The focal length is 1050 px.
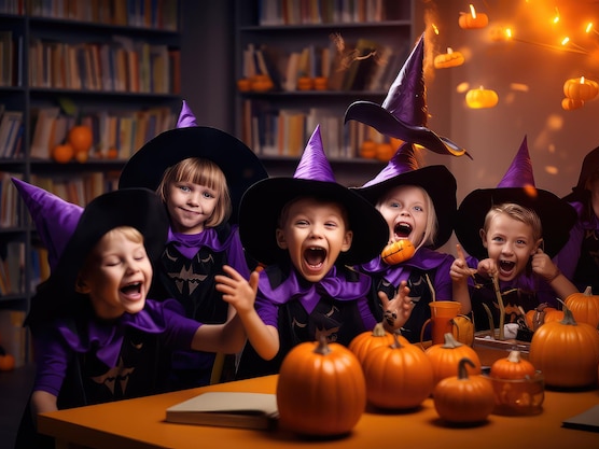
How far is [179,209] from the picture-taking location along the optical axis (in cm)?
352

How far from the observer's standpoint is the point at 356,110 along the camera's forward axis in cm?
354

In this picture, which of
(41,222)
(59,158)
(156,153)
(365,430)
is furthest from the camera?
(59,158)

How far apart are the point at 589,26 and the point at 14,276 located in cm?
382

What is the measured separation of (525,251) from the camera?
3619mm

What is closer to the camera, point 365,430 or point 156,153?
point 365,430

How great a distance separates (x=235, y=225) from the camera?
3.65 metres

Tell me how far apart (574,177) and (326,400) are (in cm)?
390

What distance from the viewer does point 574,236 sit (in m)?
3.99

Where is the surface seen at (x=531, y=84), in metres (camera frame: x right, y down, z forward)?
(1.31, -0.79, 5.94)

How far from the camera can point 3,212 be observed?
6651 mm

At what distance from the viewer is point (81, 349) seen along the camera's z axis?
272 centimetres

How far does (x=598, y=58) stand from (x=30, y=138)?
11.7 ft

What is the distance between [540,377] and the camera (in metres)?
2.43

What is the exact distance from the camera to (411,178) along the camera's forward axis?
11.8 ft

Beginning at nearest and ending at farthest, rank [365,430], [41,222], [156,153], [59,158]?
[365,430] < [41,222] < [156,153] < [59,158]

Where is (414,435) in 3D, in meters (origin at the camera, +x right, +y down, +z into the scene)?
(0.24, 0.44, 2.22)

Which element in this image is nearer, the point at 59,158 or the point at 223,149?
the point at 223,149

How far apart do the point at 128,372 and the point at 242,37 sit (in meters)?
5.10

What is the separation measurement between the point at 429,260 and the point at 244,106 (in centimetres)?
424

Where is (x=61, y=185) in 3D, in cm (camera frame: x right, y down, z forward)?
(-159, -26, 703)

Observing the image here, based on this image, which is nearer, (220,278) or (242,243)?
(220,278)

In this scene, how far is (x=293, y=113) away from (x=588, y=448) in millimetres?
5566
